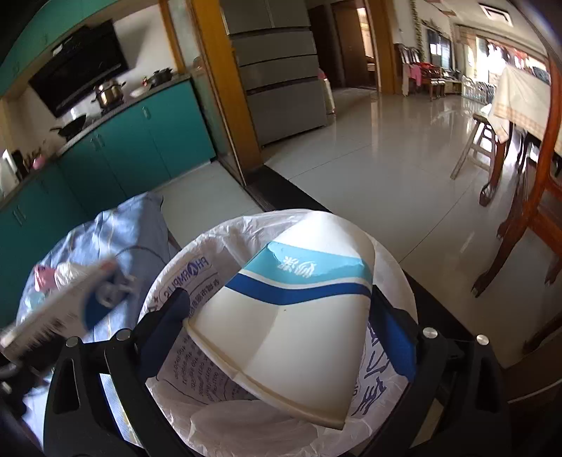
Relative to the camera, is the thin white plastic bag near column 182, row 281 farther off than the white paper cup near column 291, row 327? yes
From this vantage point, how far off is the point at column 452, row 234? I'd estimate 74.5 cm.
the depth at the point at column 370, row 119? Estimated at 193.1 cm.
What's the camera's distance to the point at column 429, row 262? It's roughly 69.1 cm from the lens.
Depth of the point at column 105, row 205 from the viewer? I'd say 136.9 cm.
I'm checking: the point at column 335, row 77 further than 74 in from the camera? yes
